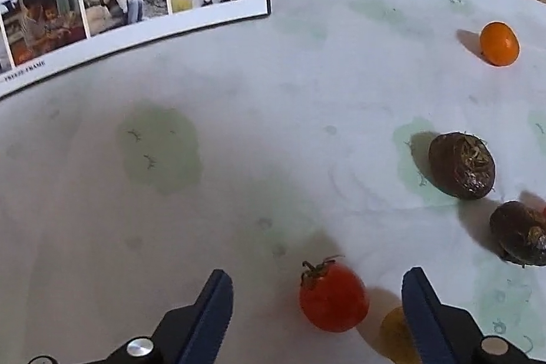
What does the red tomato located at (x=332, y=297) measure across? Reply in plain English. -> 2.5cm or so.
What is the distance between the camera and the red tomato located at (x=332, y=297)? Reply in plain English. -> Somewhere near 12.8cm.
